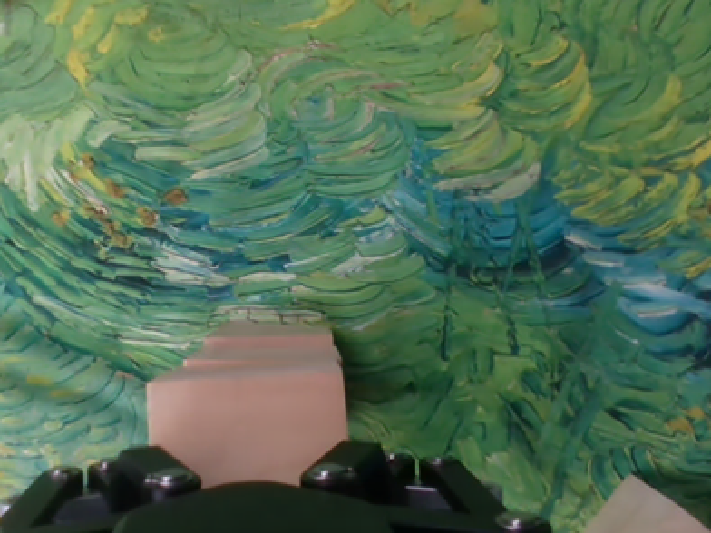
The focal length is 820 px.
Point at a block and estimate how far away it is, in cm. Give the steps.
Pixel: (249, 419)
Opposite edges: (150, 430), (345, 421)
Apparent span = √((345 - 150)² + (430 - 421)²) = 195 px
True span ≈ 5.4 cm
Distance = focal length · true span / apparent span = 820 · 5.4 / 195 = 22.7 cm
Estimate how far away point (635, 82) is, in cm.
47.0
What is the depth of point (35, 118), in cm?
48.6
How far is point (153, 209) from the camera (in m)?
0.479
